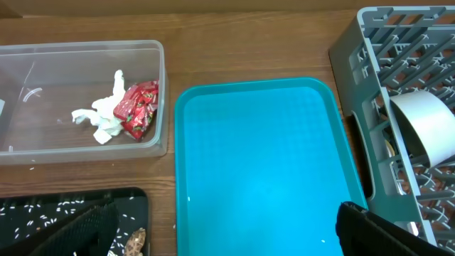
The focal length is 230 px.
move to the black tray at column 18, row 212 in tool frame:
Left 338 mm, down 213 mm, forward 200 mm.
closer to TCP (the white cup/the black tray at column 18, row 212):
The white cup.
